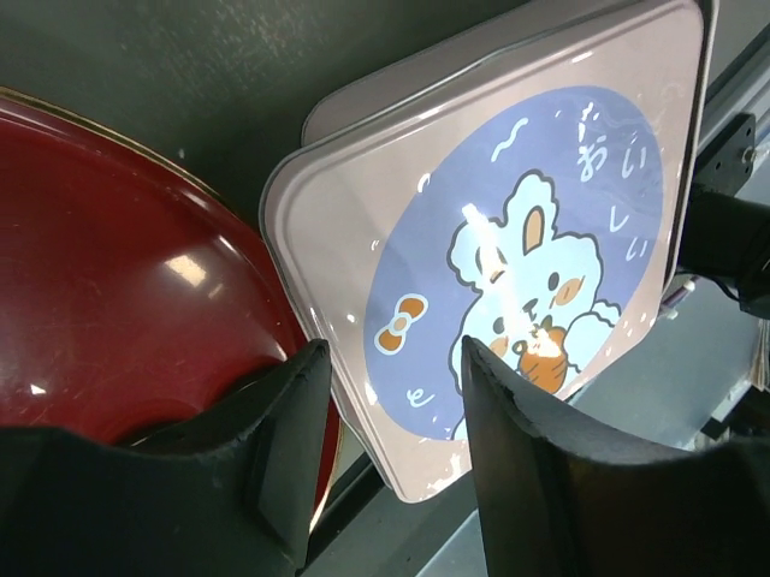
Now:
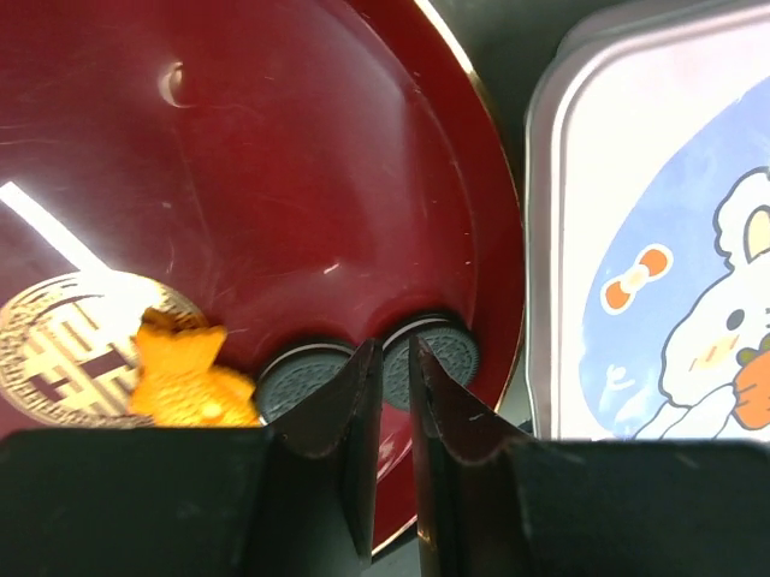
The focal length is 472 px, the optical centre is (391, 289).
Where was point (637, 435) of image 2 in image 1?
[455, 431]
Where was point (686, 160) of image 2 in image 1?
[404, 231]
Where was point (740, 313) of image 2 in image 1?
[501, 319]
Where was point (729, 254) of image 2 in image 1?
[473, 282]
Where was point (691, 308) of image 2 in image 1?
[458, 329]
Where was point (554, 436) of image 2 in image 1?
[383, 461]
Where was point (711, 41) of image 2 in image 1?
[385, 148]
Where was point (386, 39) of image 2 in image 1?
[125, 168]
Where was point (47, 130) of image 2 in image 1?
out of view
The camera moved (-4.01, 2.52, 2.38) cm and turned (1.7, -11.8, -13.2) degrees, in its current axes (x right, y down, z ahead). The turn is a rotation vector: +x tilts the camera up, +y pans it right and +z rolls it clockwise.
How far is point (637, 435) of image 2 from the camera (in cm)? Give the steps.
Match in image 1: (455, 431)
Lens distortion: small
Corrected for the turn = (455, 431) rotated by (-1.7, 11.8, 13.2) degrees = (520, 476)
Disparity in x = 520 − 637 = -117 px
Pixels from centre = 520 − 391 = 129 px
Depth = (focal length × move right − pixels from centre × move ahead) ÷ disparity = (472 × (-4.01) − 129 × 2.38) ÷ (-117) = (-1892.72 − 307.02) ÷ (-117) = -2199.74 ÷ (-117) = 18.8 cm
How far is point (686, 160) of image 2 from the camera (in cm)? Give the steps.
Match in image 1: (404, 231)
Lens distortion: small
Corrected for the turn = (404, 231) rotated by (-1.7, 11.8, 13.2) degrees = (514, 260)
Disparity in x = 514 − 686 = -172 px
Pixels from centre = 514 − 391 = 123 px
Depth = (focal length × move right − pixels from centre × move ahead) ÷ disparity = (472 × (-4.01) − 123 × 2.38) ÷ (-172) = (-1892.72 − 292.74) ÷ (-172) = -2185.46 ÷ (-172) = 12.7 cm
